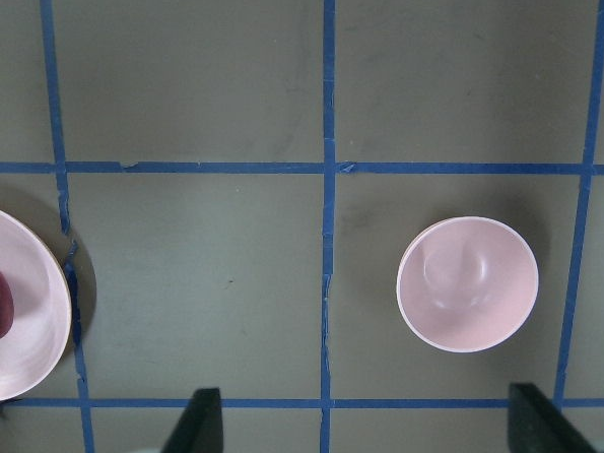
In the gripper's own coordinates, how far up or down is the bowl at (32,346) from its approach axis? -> down: 3.5 inches
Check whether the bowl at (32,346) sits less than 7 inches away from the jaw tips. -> no
